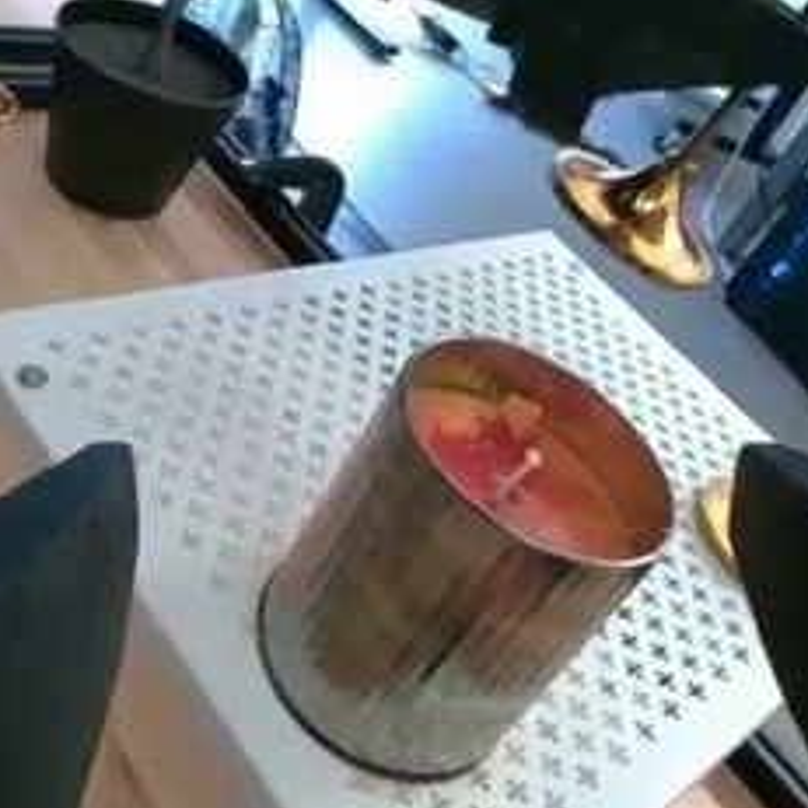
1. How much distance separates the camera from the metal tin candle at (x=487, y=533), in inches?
10in
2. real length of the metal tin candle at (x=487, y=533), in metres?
0.11m
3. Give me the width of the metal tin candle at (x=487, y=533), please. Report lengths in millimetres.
71mm
